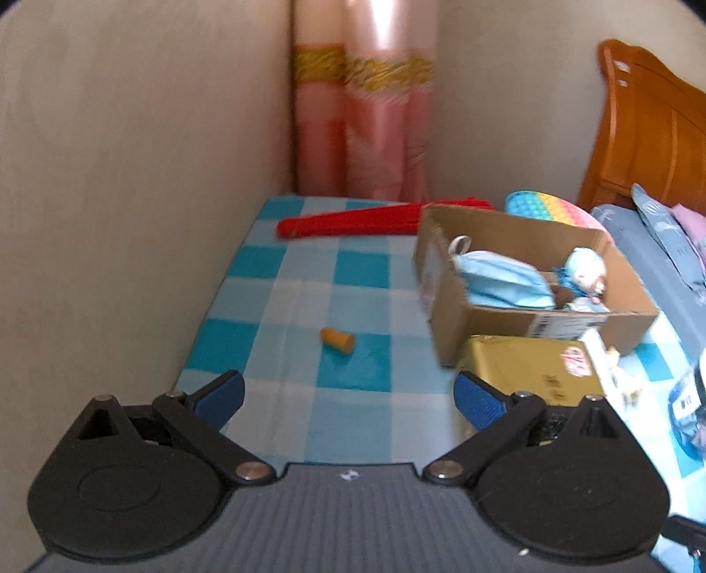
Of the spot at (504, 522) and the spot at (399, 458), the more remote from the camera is the spot at (399, 458).
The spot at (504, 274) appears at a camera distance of 0.216 m.
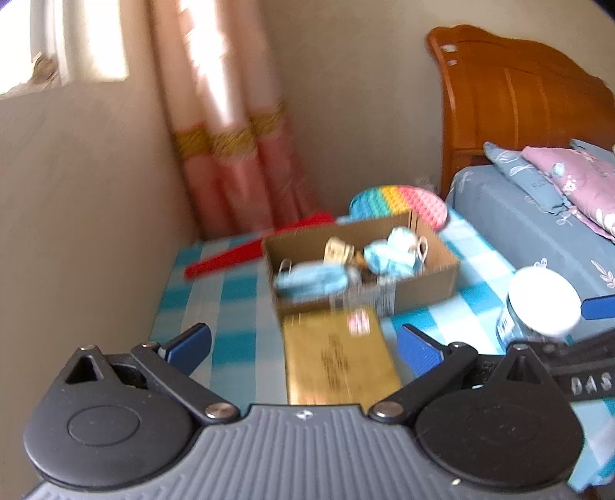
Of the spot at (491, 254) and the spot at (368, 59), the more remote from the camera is the spot at (368, 59).
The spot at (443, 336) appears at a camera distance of 0.294 m.
